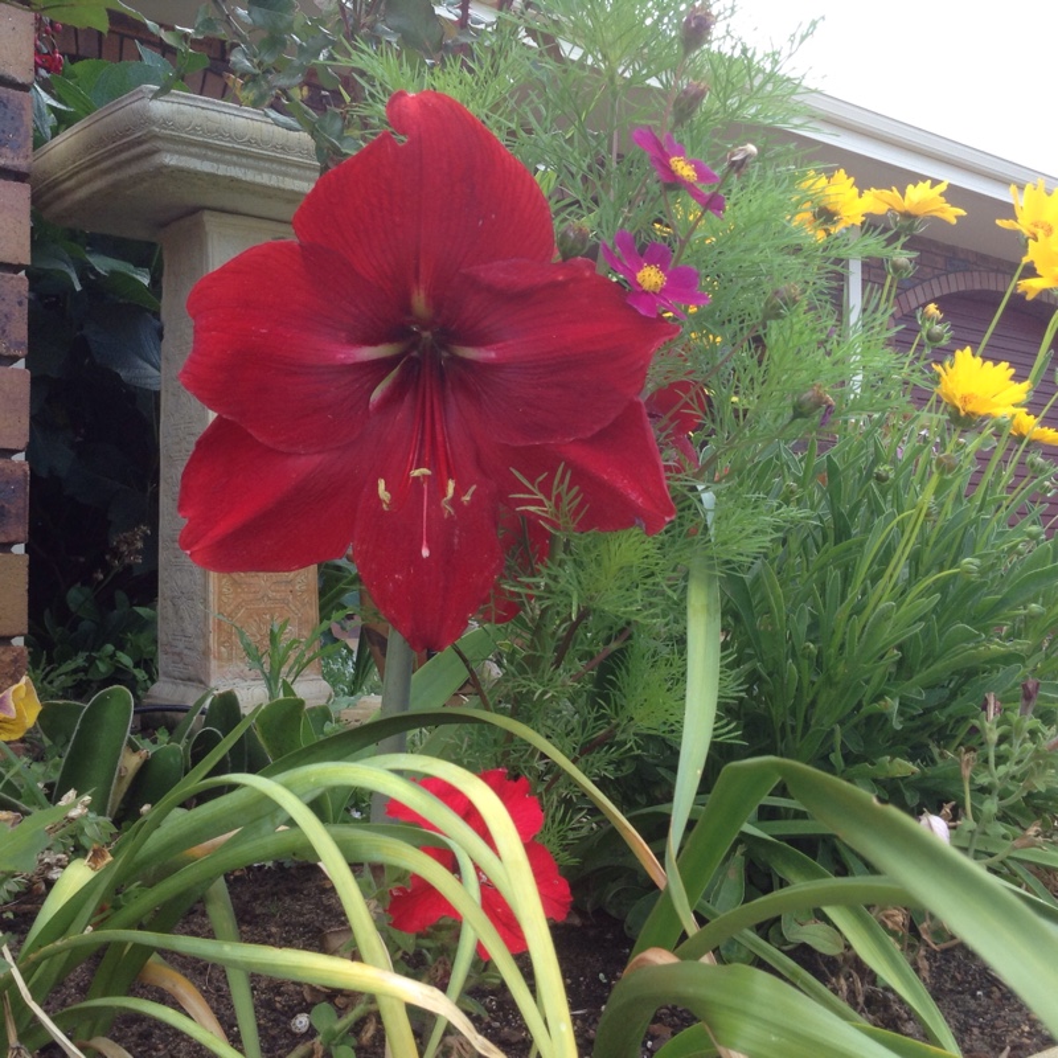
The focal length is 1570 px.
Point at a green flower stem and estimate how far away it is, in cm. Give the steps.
Position in the image: (394, 704)
Edges: (380, 821), (401, 635)
Span in the image = √((401 - 380)² + (821 - 635)²) = 187 px
True span ≈ 6.8 cm
Distance from the camera = focal length × true span / span in the image = 1570 × 6.8 / 187 = 57.1 cm
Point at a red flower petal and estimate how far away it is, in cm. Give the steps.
Position in the image: (429, 203)
Edges: (294, 218), (542, 195)
Span in the image = √((542 - 294)² + (218 - 195)²) = 249 px
True span ≈ 8.2 cm
Distance from the camera = focal length × true span / span in the image = 1570 × 8.2 / 249 = 51.7 cm
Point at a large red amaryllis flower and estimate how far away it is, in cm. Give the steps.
Position in the image: (414, 378)
Edges: (279, 569), (541, 196)
Span in the image = √((541 - 279)² + (569 - 196)²) = 456 px
True span ≈ 15.4 cm
Distance from the camera = focal length × true span / span in the image = 1570 × 15.4 / 456 = 53.0 cm
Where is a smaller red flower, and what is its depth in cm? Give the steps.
Position in the image: (493, 905)
Edges: (394, 926), (542, 817)
Span in the image = √((542 - 394)² + (926 - 817)²) = 184 px
True span ≈ 6.3 cm
Distance from the camera = focal length × true span / span in the image = 1570 × 6.3 / 184 = 53.8 cm
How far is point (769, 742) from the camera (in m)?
0.679
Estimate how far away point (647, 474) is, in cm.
52.1
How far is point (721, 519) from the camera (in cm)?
58.0
